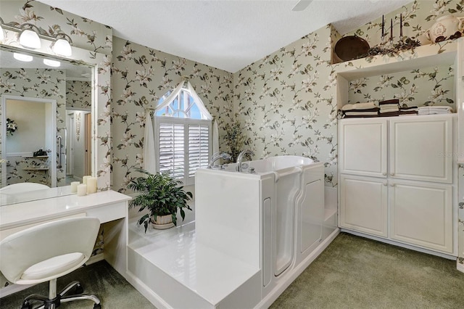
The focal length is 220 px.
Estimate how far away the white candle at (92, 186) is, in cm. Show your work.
Edges: (91, 176), (91, 193)
True size ≈ 17.0 cm
Apparent size = 193 - 176 = 17 px
Depth = focal length × true size / apparent size = 220 × 17.0 / 17 = 220.0 cm
